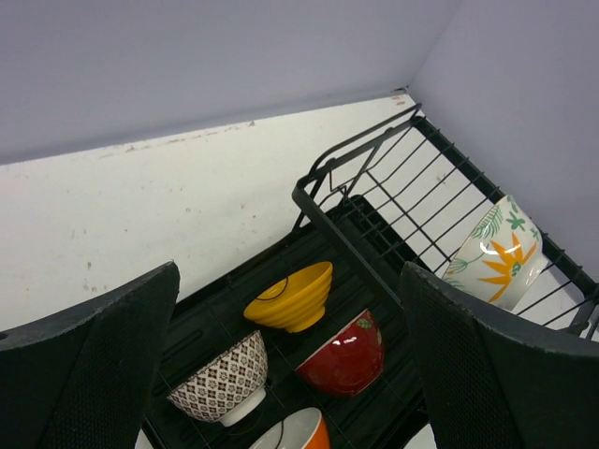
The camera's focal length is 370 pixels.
1. left/right distance from the fingertips to the patterned bowl at [226, 390]
Measure in inches.
It comes to 2.7 in left.
2. Is the yellow bowl at [290, 306] still farther away than 8 in along the line the tool tip is pointing? Reply YES or NO.
NO
3. Looking at the image, how far left or right of the fingertips is the red bowl at [346, 364]? Measure in inches.
2.1 in right, more or less.
